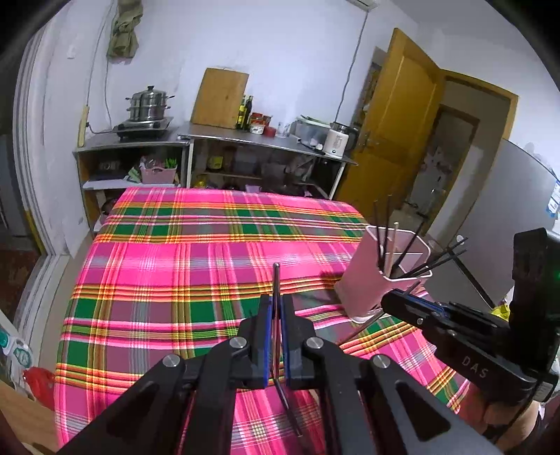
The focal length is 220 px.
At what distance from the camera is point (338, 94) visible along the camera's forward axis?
1432mm

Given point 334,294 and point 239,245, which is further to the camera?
point 239,245

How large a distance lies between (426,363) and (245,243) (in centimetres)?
44.4

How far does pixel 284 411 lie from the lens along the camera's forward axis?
0.21 meters

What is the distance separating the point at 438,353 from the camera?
9.3 centimetres

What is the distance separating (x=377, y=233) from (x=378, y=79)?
153.1 centimetres

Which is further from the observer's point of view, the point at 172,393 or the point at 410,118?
the point at 410,118

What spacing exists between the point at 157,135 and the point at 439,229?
11.142 ft

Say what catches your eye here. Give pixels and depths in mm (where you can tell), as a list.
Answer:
- pink-and-green plaid tablecloth (175, 280): 318 mm
- thin dark metal rod (275, 280)

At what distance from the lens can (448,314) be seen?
0.13m

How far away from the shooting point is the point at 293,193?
1.48 meters

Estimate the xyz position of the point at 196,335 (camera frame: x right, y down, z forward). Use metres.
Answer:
(-0.110, 0.124, 0.260)

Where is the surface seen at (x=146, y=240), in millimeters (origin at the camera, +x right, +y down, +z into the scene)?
(-258, -9, 366)

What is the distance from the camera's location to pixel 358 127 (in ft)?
4.81

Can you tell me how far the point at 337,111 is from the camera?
1.53 meters

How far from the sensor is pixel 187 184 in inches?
46.32

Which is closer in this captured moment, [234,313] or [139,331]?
[139,331]

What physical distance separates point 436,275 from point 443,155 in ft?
10.51
